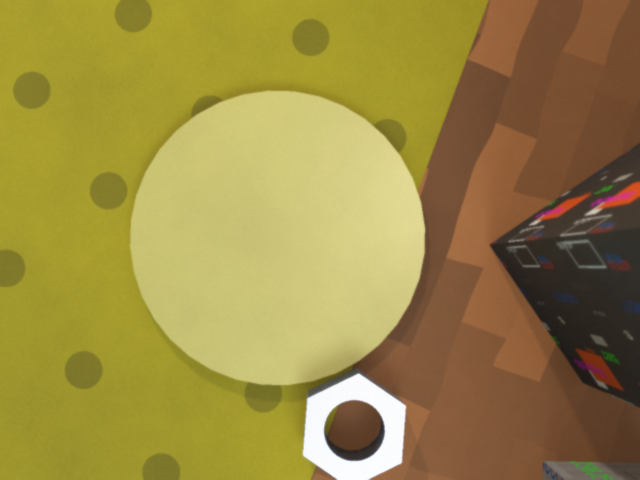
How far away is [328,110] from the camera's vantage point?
29.3cm

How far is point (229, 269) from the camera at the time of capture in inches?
11.45

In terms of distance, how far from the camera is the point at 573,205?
9.86 inches

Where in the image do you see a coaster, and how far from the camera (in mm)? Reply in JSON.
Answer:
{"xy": [277, 237], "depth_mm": 291}

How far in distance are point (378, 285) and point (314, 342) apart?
0.096 feet

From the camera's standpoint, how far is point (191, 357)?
11.41 inches

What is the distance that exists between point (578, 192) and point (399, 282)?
6.6cm

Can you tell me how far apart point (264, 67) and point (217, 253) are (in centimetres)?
6.7

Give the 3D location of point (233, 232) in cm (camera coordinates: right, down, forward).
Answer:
(-3.0, -0.3, 29.1)

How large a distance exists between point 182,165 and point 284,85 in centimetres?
4.5

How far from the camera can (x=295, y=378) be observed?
29.0cm

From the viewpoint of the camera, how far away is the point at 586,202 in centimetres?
23.9

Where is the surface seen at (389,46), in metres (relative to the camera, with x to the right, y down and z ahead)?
(0.024, -0.068, 0.298)

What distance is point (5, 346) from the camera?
29.4 cm

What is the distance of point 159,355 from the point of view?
294mm
